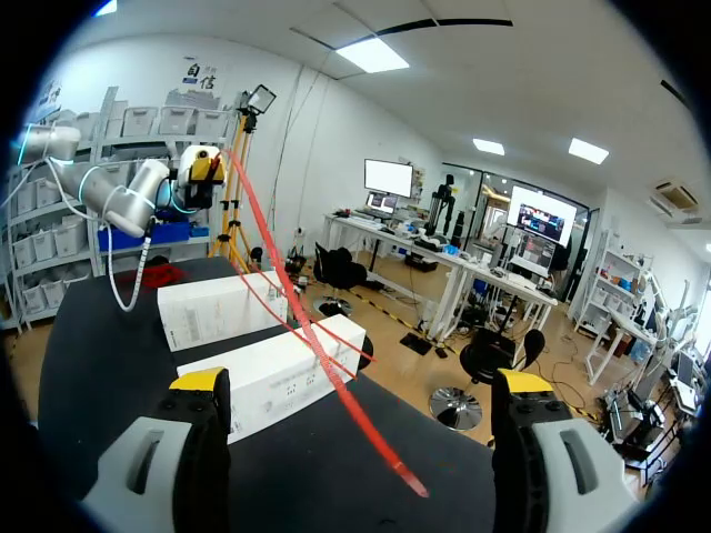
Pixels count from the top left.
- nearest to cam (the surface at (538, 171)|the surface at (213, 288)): the surface at (213, 288)
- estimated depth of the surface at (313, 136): 2.6 m
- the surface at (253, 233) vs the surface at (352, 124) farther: the surface at (352, 124)
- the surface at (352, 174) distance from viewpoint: 3.4 m
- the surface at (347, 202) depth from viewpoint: 3.5 m
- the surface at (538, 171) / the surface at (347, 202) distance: 4.2 m
